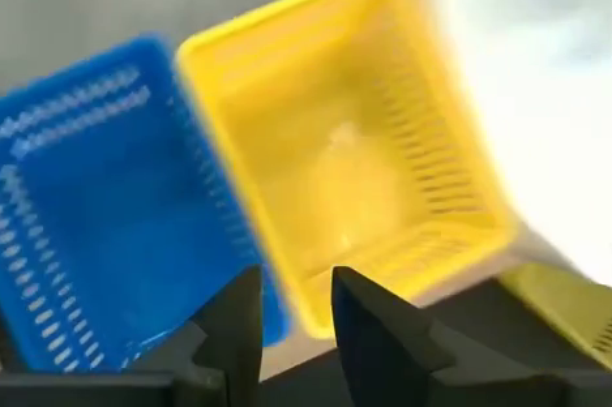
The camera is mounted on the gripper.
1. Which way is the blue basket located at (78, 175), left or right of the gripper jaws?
Left, as far as I can tell.
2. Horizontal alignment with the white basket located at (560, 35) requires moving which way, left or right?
Right.
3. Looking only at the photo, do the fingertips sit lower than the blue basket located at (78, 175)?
Yes.
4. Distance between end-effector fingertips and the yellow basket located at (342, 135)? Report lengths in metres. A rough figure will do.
Approximately 0.18 m.
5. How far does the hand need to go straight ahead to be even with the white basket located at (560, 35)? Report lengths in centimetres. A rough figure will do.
20 cm along the approach axis.
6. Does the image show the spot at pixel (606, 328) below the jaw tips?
Yes.
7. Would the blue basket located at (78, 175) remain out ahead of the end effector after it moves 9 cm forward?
yes
